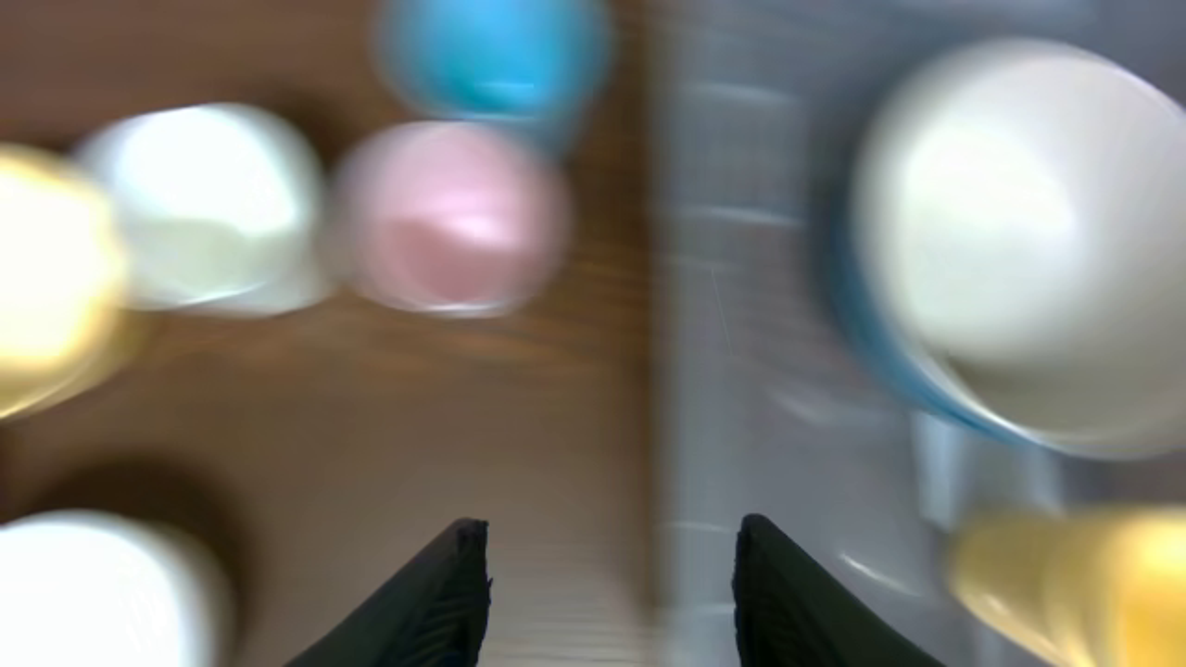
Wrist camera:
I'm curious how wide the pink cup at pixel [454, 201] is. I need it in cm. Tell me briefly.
I'd estimate 7.8 centimeters.
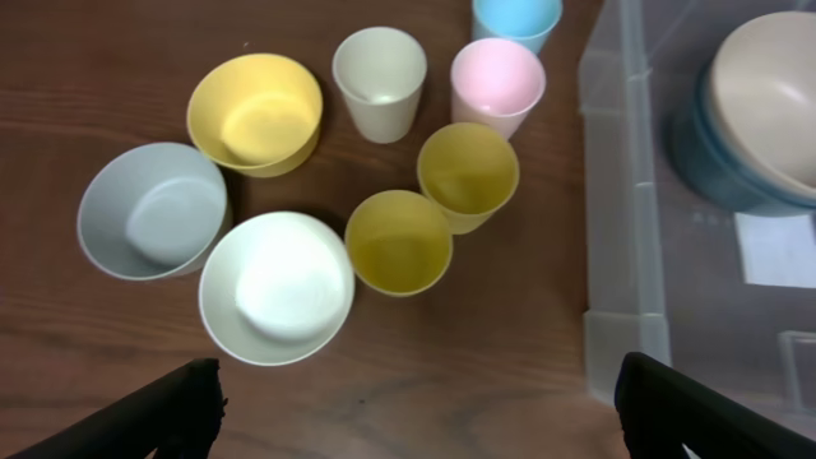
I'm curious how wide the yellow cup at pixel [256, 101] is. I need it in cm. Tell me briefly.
I'd estimate 11.7 centimeters.
